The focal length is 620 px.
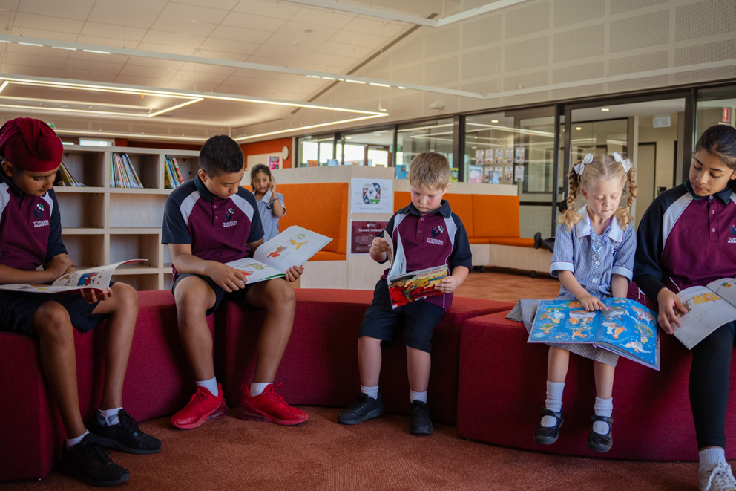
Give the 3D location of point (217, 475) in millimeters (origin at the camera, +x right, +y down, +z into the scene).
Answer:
(-427, 650, 1737)

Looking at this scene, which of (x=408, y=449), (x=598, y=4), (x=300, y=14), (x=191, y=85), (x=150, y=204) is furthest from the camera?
(x=191, y=85)

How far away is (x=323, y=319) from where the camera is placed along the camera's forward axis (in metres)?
2.44

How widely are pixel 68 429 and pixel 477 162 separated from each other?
9236 millimetres

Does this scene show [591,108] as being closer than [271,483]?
No

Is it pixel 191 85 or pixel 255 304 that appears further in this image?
pixel 191 85

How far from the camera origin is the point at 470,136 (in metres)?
10.4

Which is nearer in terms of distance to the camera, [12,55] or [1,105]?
[12,55]

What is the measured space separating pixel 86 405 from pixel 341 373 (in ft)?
3.05

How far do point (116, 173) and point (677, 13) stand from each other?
6.63m

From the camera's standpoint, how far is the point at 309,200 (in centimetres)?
523

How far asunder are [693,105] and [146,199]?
6338 mm

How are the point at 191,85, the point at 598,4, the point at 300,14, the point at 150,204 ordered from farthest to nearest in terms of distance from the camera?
the point at 191,85 > the point at 300,14 > the point at 598,4 > the point at 150,204

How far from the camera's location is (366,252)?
16.6 feet

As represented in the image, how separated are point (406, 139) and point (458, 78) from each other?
6.35 feet

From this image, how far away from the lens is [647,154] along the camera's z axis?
11.2 meters

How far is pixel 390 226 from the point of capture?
241 centimetres

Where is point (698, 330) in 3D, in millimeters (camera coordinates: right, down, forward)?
(936, 242, 1779)

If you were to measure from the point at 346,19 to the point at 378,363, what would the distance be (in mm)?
9108

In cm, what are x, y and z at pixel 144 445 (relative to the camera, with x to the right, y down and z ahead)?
(-69, 61, 188)

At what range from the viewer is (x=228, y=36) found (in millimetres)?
10331

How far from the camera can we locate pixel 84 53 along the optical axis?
10432 millimetres

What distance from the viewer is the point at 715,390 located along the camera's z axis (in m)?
1.72
